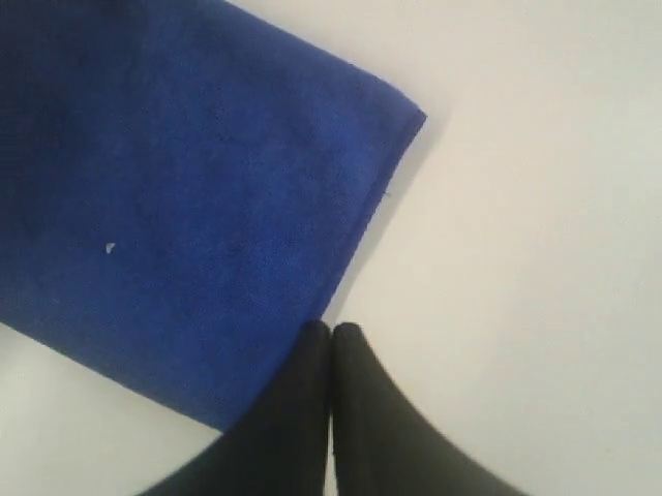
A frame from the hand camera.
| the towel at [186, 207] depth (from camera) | 23.2cm |
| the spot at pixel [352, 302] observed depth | 23.7cm |
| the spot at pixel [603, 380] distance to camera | 22.9cm |
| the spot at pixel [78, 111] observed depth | 23.7cm |
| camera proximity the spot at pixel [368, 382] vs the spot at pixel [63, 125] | the spot at pixel [368, 382] |
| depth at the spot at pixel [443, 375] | 23.3cm |
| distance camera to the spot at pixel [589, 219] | 23.4cm |
